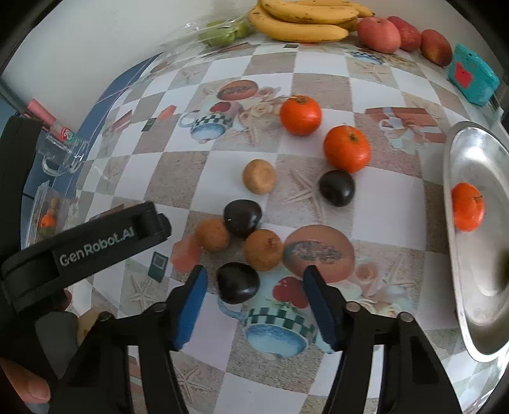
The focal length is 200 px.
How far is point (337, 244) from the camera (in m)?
0.126
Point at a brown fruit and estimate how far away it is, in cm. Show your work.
Location: (264, 245)
Edge pixels: (263, 229), (263, 270)
Size in the image = 270 - 229 = 41 px
True size: about 2.6 cm
Distance = focal length * true size / size in the image = 200 * 2.6 / 41 = 12.7 cm
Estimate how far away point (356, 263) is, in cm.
11.8
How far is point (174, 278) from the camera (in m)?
0.149
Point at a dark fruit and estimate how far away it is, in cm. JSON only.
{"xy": [237, 279], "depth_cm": 11.7}
